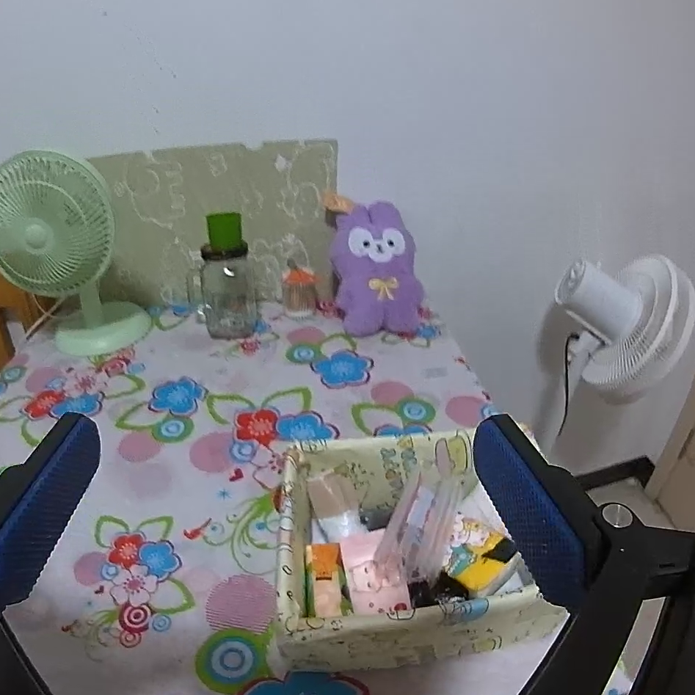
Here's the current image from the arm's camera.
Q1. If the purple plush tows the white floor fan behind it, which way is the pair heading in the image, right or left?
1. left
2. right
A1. 1. left

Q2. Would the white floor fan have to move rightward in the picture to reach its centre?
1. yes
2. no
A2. 2. no

